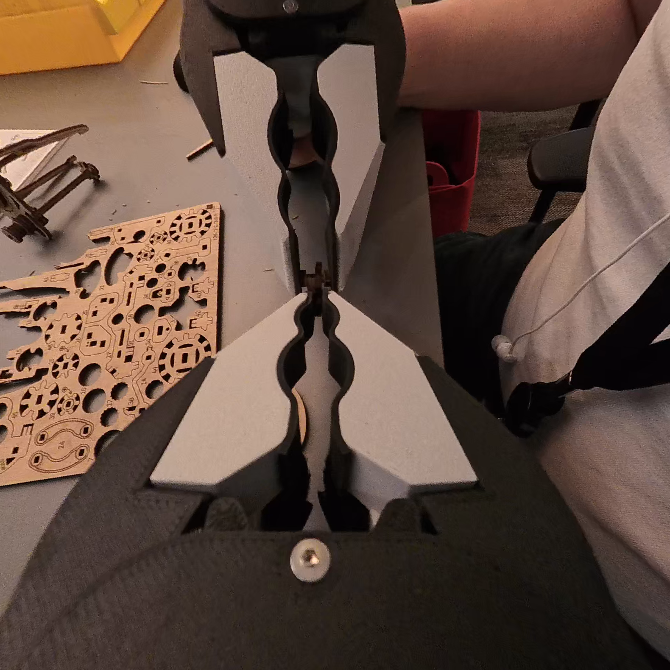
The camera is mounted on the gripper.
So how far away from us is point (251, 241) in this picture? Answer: 8.5 inches.
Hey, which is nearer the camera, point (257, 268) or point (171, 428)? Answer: Point (171, 428).
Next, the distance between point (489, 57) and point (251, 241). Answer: 8.0 inches.
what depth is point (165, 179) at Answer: 10.0 inches.
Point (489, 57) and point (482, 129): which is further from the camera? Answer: Point (482, 129).
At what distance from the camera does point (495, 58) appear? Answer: 9.0 inches.
